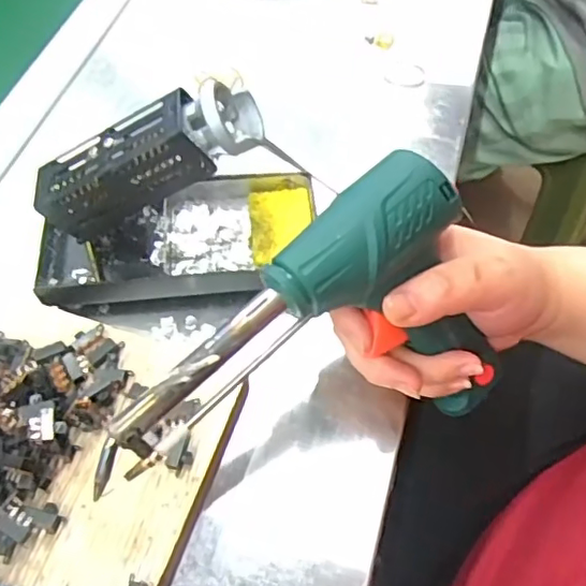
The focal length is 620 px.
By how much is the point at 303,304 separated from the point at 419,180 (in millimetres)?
72

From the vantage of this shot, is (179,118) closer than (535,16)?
Yes

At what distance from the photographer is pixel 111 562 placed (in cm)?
28.2

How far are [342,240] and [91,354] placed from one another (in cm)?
15.8

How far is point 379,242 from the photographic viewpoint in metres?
0.258

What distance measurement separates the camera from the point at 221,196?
0.402 meters

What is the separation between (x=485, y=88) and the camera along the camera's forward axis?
0.737 meters

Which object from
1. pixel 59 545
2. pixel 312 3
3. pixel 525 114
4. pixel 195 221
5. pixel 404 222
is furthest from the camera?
pixel 525 114

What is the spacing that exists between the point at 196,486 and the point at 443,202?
6.93 inches

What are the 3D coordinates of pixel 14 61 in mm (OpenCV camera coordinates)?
(-528, -438, 1174)

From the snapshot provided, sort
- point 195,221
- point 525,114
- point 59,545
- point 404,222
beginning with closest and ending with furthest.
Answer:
point 404,222, point 59,545, point 195,221, point 525,114

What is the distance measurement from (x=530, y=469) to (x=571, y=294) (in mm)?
235

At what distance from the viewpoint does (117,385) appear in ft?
1.057

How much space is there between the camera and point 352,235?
0.839ft

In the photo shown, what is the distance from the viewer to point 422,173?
0.264 m

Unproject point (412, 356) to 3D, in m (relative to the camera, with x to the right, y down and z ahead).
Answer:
(0.059, 0.032, 0.306)

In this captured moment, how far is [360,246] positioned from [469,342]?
9.6 centimetres

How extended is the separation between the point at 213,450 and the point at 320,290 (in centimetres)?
10.8

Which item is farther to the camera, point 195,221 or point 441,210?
point 195,221

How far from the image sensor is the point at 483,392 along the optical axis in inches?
12.94

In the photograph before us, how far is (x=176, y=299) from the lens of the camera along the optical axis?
372 millimetres

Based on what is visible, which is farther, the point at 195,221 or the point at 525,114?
the point at 525,114

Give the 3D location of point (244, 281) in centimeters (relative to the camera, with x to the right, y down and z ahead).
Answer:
(-2.8, -0.7, 36.1)
